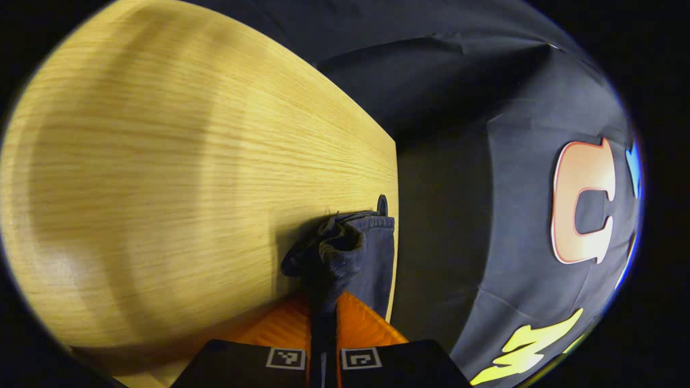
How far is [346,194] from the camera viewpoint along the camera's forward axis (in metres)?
0.207

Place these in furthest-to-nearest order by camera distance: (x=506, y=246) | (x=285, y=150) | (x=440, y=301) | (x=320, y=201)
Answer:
(x=440, y=301)
(x=506, y=246)
(x=320, y=201)
(x=285, y=150)

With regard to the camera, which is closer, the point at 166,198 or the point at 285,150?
the point at 166,198

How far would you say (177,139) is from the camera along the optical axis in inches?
2.58

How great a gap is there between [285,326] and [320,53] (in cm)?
49.0

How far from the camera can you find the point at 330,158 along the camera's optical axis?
179 millimetres

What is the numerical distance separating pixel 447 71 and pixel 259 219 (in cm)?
46.1

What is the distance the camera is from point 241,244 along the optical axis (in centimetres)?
9.5

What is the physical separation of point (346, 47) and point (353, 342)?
492 millimetres

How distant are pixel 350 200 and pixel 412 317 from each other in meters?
0.365

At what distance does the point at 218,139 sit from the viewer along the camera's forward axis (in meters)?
0.084

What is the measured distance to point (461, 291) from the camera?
332mm

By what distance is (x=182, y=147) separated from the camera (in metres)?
0.068

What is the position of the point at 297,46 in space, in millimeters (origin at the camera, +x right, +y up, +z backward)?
(-86, 343, -337)

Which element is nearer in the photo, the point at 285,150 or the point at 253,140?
the point at 253,140

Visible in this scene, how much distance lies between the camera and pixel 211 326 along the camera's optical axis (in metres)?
0.070

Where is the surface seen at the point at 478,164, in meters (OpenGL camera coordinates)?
(0.235, 0.060, -0.329)

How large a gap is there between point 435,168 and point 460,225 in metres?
0.126

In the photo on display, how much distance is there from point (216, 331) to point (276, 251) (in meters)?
0.064

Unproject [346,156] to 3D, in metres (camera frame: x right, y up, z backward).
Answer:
(0.002, 0.042, -0.208)

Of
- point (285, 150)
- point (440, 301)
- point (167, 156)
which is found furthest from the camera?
point (440, 301)

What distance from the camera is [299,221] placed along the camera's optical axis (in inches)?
5.50

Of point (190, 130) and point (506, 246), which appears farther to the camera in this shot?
point (506, 246)
